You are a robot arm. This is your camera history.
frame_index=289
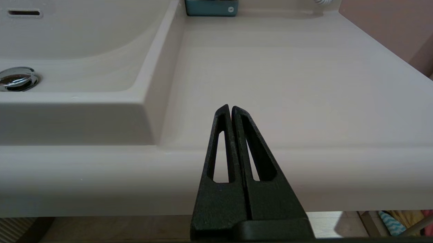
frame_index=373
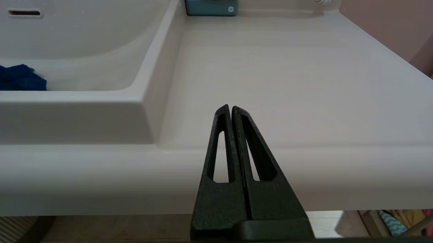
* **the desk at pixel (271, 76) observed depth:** 31.2 cm
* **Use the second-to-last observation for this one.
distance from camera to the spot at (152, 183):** 19.2 cm
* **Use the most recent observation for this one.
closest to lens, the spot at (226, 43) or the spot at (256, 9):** the spot at (226, 43)
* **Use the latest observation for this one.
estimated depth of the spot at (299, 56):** 35.8 cm
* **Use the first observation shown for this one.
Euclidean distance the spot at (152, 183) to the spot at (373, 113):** 25.7 cm
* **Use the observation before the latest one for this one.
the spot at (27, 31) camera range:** 43.5 cm
